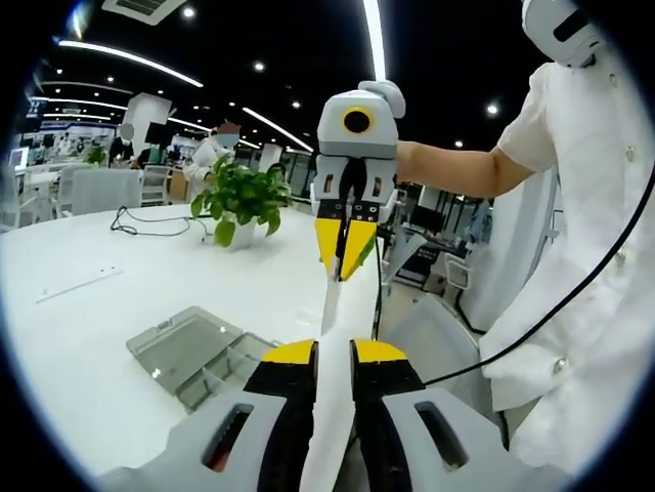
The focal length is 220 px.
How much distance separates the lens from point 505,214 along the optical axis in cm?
185.7

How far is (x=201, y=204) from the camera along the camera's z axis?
58.6cm

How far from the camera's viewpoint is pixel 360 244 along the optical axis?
6.08 inches

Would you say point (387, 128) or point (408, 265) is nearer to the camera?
point (387, 128)

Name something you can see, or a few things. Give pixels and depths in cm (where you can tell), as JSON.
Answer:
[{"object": "potted plant", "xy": [237, 201], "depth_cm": 61.7}, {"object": "divider", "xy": [333, 309]}]

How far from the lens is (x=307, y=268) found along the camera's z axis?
729mm

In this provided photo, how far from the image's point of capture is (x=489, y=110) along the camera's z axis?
2.097 m

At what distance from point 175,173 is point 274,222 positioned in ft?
13.457

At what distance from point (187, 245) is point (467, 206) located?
4778 mm

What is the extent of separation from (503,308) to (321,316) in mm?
2197

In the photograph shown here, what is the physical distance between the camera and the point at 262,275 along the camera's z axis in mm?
579

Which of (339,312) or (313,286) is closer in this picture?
(339,312)

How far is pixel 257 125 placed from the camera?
4659mm

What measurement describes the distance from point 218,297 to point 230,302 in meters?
0.032

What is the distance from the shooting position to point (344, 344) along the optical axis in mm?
392

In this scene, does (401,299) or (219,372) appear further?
(401,299)

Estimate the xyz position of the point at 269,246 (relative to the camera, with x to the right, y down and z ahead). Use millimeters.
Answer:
(-248, 7, 834)

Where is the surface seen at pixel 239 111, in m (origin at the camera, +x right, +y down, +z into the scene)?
(-2.201, -3.190, 4.099)
